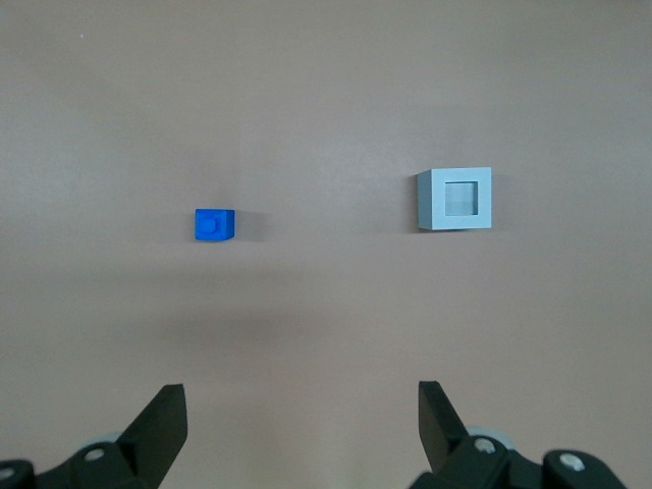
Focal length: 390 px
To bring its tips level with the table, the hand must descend 50 cm.
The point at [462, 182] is 8 cm above the table.
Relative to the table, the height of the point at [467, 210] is 8 cm.
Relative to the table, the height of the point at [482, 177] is 8 cm.
